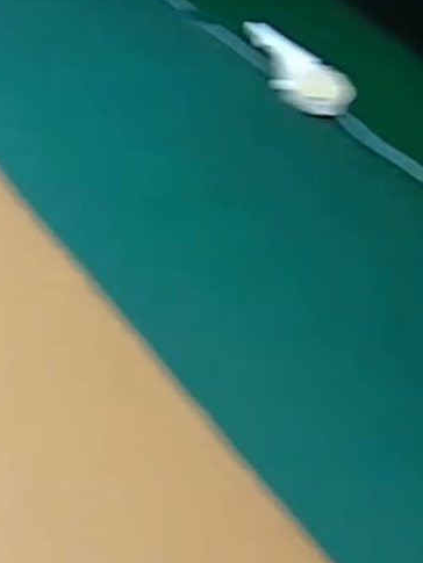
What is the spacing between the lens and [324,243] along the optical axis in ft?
1.86

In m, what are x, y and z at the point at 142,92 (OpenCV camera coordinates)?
(-0.050, -0.138, 0.592)

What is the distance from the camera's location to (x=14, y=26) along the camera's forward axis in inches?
23.54

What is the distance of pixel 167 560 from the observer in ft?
1.23

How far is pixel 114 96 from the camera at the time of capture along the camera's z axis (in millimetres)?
588

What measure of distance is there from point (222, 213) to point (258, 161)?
4.4cm

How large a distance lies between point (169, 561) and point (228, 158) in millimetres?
300

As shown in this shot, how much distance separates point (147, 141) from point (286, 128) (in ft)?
0.33

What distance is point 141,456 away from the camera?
0.40 m

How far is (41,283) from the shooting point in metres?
0.44

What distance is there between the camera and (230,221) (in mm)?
578

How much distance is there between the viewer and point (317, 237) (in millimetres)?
568

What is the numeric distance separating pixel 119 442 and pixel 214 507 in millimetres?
55

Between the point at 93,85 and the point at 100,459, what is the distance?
0.994 ft

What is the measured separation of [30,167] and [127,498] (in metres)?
0.27

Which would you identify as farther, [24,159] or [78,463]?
[24,159]

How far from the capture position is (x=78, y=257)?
1.873 ft

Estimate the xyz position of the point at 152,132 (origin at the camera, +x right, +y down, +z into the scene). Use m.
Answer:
(-0.042, -0.107, 0.586)

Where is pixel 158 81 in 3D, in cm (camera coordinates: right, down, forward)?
(-3.9, -14.7, 59.5)

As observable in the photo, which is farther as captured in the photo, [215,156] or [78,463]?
[215,156]

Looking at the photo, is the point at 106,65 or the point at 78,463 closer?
the point at 78,463
